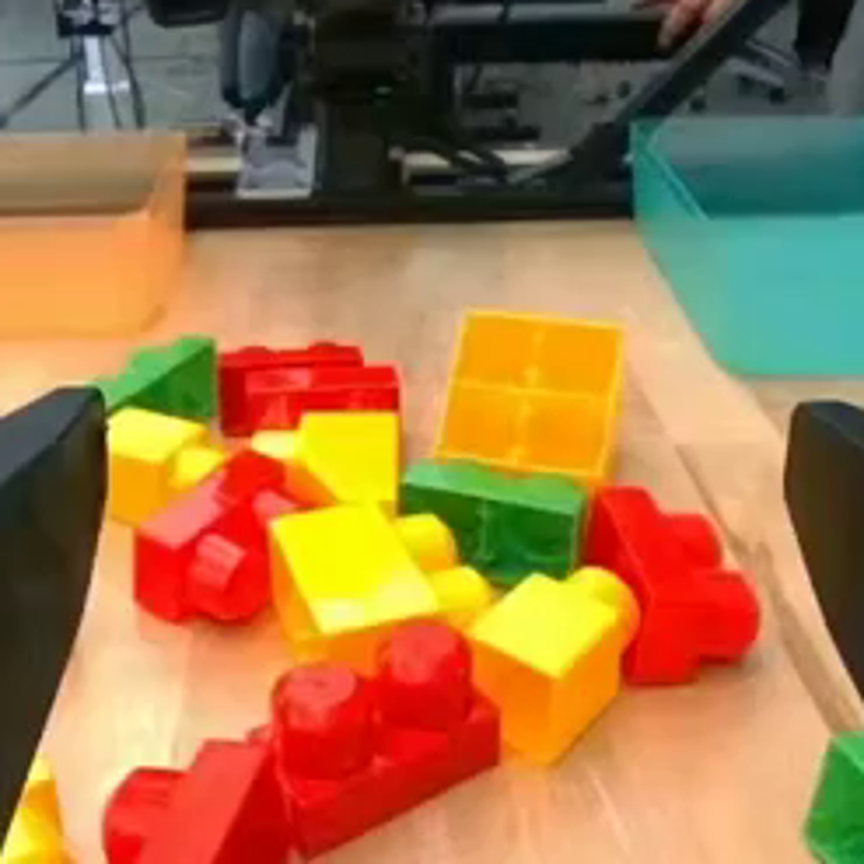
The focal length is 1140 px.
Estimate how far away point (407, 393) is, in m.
0.531
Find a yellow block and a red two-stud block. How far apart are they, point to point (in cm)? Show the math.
Yellow block: at (557, 631), depth ≈ 32.2 cm
Red two-stud block: at (201, 543), depth ≈ 37.3 cm
Offset across the image ≈ 10.9 cm
Depth offset = 37.3 - 32.2 = 5.1 cm
Straight-line distance = sqrt(offset across the image^2 + depth offset^2) = sqrt(10.9^2 + 5.1^2) = 12.0 cm
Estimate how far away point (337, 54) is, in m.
0.707
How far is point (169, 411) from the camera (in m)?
0.465
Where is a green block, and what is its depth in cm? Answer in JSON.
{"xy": [512, 519], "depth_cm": 38.4}
